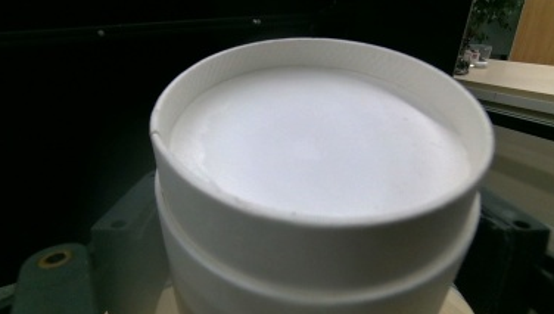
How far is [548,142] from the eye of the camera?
46.78 inches

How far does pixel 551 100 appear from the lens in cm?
110.0

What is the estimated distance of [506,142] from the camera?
51.47 inches

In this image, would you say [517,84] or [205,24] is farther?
[517,84]

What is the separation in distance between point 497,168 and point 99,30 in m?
1.573

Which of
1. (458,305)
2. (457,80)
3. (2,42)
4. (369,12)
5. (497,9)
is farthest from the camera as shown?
(497,9)

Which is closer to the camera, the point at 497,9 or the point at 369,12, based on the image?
the point at 369,12

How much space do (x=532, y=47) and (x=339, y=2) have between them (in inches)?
121.27

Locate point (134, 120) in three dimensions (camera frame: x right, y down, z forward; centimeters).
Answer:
(-48.3, -12.5, 107.9)

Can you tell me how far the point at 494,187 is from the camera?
138.0 centimetres

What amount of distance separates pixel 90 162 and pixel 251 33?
71.4 centimetres

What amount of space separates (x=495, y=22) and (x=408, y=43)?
3.105m

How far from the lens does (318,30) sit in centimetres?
126.4

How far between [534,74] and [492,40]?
2.431 metres

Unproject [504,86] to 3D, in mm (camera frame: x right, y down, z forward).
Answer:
(882, -274, 1251)

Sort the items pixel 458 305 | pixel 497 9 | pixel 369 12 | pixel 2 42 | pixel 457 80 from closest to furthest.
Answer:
pixel 458 305 < pixel 2 42 < pixel 369 12 < pixel 457 80 < pixel 497 9

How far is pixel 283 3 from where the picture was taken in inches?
46.43

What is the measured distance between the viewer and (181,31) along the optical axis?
3.444 feet

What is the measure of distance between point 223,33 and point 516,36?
3603 mm

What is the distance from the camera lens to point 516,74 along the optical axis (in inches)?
55.74

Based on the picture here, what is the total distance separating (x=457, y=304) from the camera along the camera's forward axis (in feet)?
1.568

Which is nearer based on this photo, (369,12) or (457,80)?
(369,12)

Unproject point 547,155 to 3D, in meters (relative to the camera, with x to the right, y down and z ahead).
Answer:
(1.004, -0.005, 1.197)
